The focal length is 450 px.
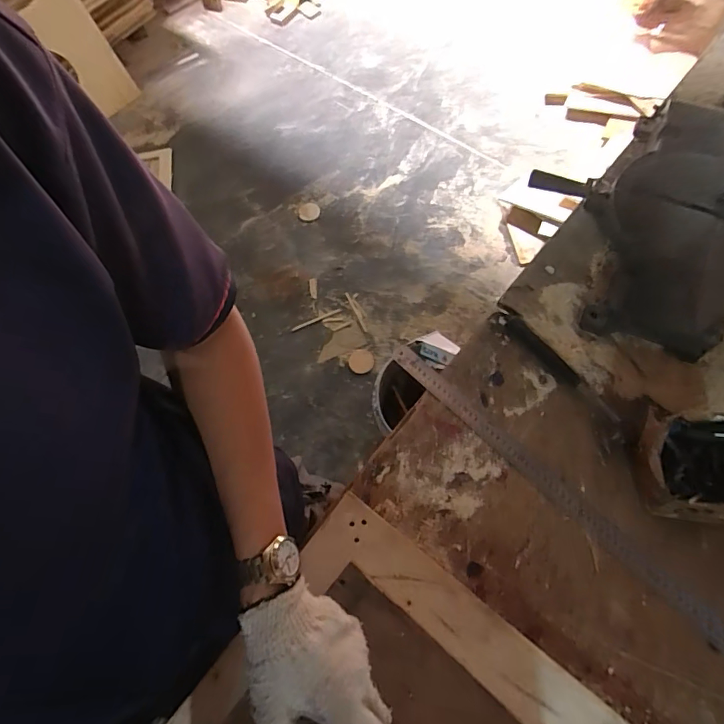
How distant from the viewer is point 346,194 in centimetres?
172.4

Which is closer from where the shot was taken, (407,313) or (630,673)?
(630,673)

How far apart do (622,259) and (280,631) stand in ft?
2.127

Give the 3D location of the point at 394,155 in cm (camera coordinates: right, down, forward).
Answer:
(12.6, -80.6, 176.2)

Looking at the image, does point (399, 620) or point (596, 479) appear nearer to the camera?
point (399, 620)

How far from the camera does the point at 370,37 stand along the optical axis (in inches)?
75.66

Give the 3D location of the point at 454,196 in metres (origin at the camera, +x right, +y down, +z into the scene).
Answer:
(0.342, -0.613, 1.670)

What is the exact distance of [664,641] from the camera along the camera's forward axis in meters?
0.529

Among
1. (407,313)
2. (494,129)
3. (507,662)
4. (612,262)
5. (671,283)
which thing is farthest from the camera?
(494,129)

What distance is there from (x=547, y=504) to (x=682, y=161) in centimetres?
56.0

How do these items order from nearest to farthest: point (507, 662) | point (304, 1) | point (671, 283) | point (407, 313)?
1. point (507, 662)
2. point (671, 283)
3. point (407, 313)
4. point (304, 1)

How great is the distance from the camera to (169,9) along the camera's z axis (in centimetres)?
221.3

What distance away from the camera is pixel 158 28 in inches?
80.57

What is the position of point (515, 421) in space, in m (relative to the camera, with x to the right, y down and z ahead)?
(0.217, 0.085, 0.641)

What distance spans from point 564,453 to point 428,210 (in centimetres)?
126.5

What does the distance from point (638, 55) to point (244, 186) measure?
59.43 inches

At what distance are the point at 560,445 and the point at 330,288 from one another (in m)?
1.108

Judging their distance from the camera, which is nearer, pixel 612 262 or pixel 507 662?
pixel 507 662

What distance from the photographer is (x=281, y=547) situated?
0.385m

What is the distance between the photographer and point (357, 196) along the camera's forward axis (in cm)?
171.6

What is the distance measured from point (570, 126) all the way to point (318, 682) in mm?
1902

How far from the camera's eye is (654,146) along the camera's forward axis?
73.7 cm

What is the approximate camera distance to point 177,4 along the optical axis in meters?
2.177
